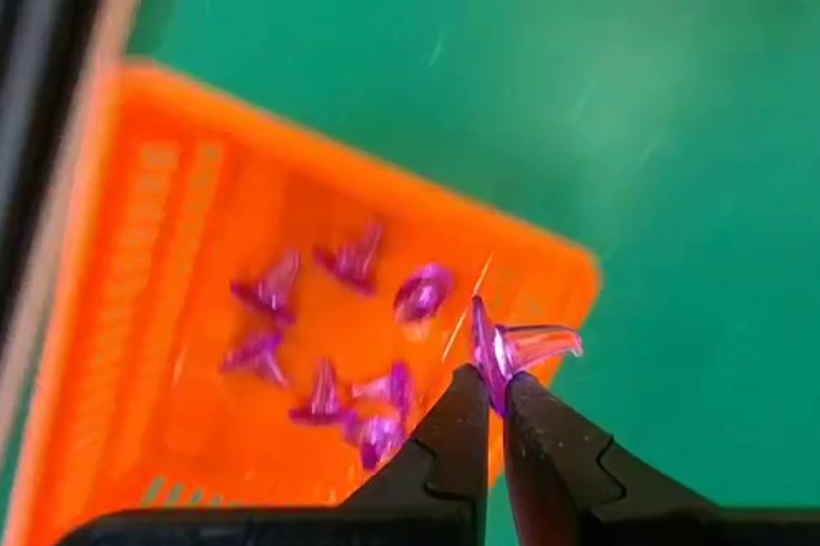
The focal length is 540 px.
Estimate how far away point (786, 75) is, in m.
0.17
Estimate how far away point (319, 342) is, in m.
0.18
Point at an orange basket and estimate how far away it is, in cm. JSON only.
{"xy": [220, 188], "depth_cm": 16.1}
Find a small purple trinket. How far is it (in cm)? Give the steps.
Location: (348, 263)
Edges: (314, 252), (373, 259)
Size in the image = sqrt((373 - 314)^2 + (259 - 252)^2) = 59 px
Actual size ≈ 1.9 cm
Distance from the camera = focal length * actual size / size in the image = 540 * 1.9 / 59 = 17.4 cm
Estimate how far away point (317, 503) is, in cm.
20.5
